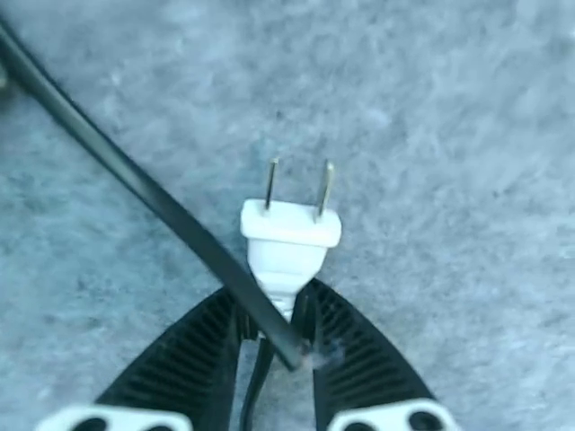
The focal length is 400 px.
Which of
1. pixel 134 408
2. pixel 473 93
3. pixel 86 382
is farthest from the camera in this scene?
pixel 86 382

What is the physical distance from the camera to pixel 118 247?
0.363 feet

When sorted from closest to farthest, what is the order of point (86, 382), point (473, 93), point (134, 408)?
point (134, 408) → point (473, 93) → point (86, 382)

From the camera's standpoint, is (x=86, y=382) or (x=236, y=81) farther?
(x=86, y=382)

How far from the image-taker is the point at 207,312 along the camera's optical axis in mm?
106

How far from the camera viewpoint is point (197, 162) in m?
0.102

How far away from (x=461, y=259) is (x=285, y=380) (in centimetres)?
7.0

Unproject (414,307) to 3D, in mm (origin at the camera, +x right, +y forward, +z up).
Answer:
(39, 133, -30)

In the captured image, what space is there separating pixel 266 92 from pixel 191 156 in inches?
0.96

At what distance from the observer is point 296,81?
9.5 centimetres

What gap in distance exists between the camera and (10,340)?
0.121 meters

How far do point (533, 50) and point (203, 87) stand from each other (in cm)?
7.9

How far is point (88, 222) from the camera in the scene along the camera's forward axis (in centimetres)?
10.6

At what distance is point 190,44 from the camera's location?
8.9cm

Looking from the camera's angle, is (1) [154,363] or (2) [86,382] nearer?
(1) [154,363]

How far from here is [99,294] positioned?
118mm

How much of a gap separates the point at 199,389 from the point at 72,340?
0.063 metres

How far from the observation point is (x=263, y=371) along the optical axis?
0.128m

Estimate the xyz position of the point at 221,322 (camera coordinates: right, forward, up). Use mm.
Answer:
(-19, 104, -27)

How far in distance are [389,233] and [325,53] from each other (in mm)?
53

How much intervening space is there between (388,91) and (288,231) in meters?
0.043

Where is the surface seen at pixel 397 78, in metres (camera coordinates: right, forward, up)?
(0.024, 0.097, 0.033)

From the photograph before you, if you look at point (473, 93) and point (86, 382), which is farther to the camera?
point (86, 382)
